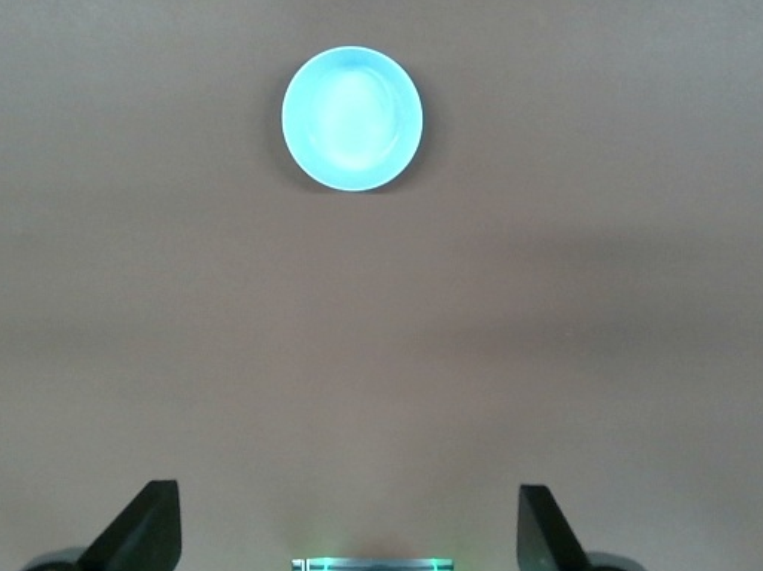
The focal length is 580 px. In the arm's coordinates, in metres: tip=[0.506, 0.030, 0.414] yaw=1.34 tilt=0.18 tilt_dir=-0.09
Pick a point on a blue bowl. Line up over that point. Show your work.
Blue bowl: pixel (353, 119)
Spot straight below the gripper: (365, 221)
Error right in the picture ~ -0.009 m
Error up in the picture ~ 0.096 m
Picture right, in the arm's axes = (cos(yaw), sin(yaw)) = (cos(1.34), sin(1.34)) = (0.229, 0.973)
Picture up, in the arm's axes = (-sin(yaw), cos(yaw)) = (-0.973, 0.229)
Move = error right * picture right + error up * picture up = -0.009 * (0.229, 0.973) + 0.096 * (-0.973, 0.229) = (-0.095, 0.013) m
New position = tip + move = (0.506, 0.030) + (-0.095, 0.013) = (0.411, 0.043) m
Distance to move = sqrt((-0.095)**2 + 0.013**2) = 0.096 m
Lined up to begin with (within 0.02 m)? 0.096 >= 0.02, so no
